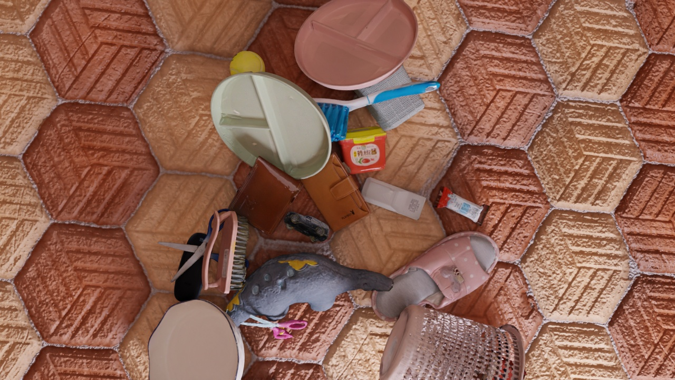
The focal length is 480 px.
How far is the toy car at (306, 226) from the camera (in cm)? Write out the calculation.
Opposite edges: (286, 215), (328, 237)
Actual size across the view ≈ 9.1 cm
Size in the image = sqrt((328 - 286)^2 + (237 - 215)^2) = 47 px
Distance = focal length * actual size / size in the image = 480 * 9.1 / 47 = 92.9 cm
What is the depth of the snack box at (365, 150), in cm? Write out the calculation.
Opposite edges: (362, 127), (362, 173)
Actual size across the view ≈ 8.6 cm
Size in the image = 173 - 127 = 46 px
Distance = focal length * actual size / size in the image = 480 * 8.6 / 46 = 89.7 cm
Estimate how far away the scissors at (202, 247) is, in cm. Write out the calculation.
Opposite edges: (171, 278), (249, 264)
Actual size across the view ≈ 14.7 cm
Size in the image = sqrt((249 - 171)^2 + (278 - 264)^2) = 79 px
Distance = focal length * actual size / size in the image = 480 * 14.7 / 79 = 89.3 cm
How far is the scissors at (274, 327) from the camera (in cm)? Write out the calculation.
Opposite edges: (242, 322), (303, 328)
Actual size across the view ≈ 11.3 cm
Size in the image = sqrt((303 - 242)^2 + (328 - 322)^2) = 61 px
Distance = focal length * actual size / size in the image = 480 * 11.3 / 61 = 88.9 cm
